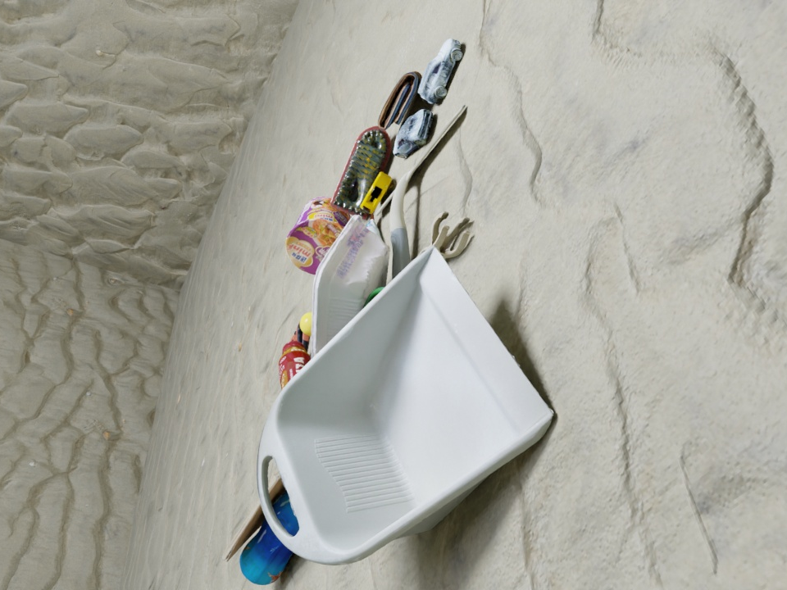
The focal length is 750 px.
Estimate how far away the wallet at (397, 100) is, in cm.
111.1
